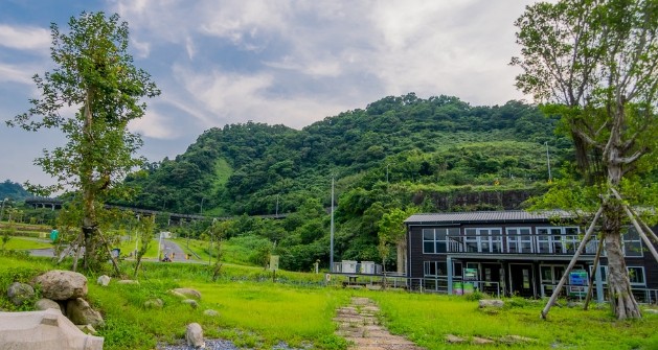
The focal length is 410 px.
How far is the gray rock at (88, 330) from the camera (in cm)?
660.5
